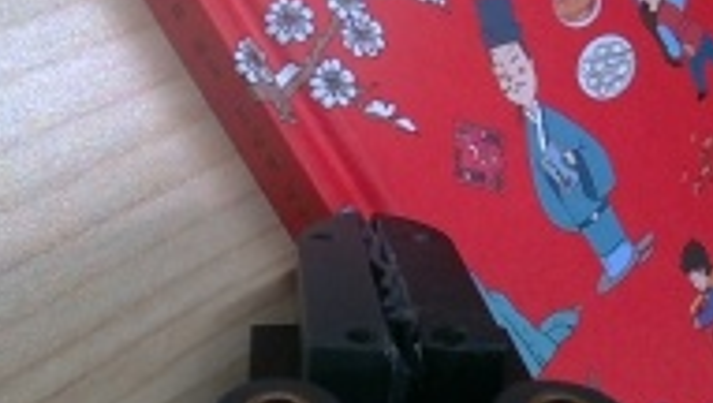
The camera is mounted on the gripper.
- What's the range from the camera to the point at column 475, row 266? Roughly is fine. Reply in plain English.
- The depth is 0.11 meters.
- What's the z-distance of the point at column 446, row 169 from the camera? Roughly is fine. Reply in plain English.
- The depth is 0.11 meters.
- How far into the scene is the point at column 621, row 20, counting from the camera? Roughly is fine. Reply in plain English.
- I'd say 0.15 meters.
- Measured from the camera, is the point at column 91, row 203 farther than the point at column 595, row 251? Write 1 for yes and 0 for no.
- 0
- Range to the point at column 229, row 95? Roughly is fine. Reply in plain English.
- I'd estimate 0.10 meters.
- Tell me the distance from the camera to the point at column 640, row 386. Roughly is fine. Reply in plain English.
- I'd estimate 0.13 meters.
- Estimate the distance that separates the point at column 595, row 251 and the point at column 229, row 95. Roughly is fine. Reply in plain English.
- That's roughly 0.06 meters.
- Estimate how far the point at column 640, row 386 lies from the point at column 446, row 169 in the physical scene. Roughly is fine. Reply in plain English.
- It's about 0.05 meters.
